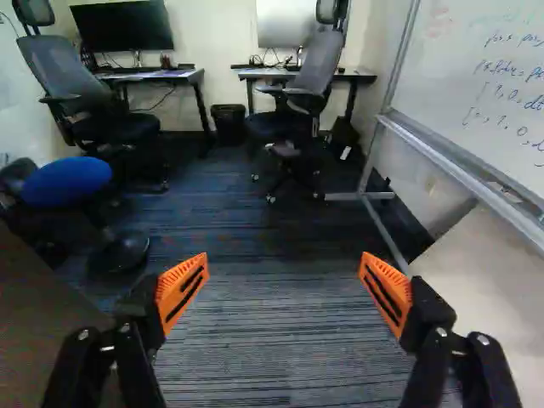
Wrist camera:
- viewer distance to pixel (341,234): 53.8 inches
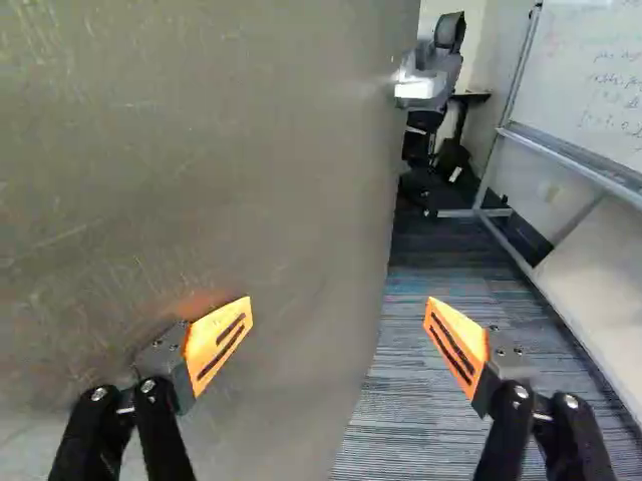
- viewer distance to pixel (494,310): 47.2 inches
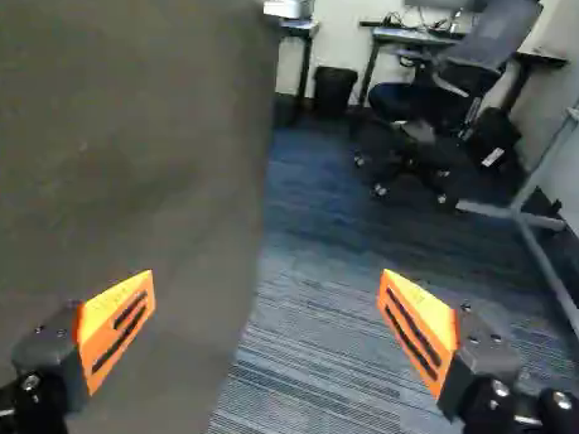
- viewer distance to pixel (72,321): 4.8 inches
